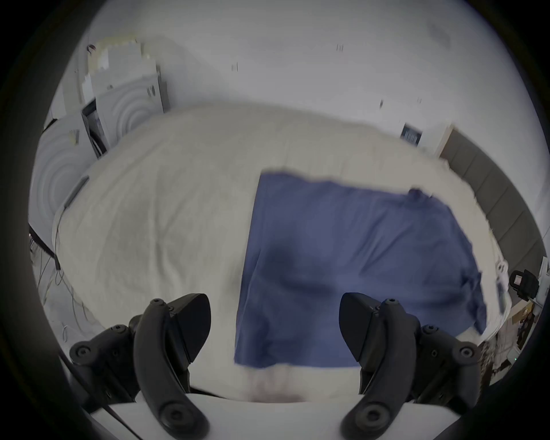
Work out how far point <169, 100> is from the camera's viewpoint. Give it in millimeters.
About 913 millimeters.
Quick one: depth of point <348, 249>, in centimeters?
About 24.7 centimeters.
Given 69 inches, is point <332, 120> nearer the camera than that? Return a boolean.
True
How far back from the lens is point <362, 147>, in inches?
About 20.4 inches.
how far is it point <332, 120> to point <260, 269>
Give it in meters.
About 0.851 meters.
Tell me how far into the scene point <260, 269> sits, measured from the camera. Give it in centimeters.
About 21.8 centimeters.
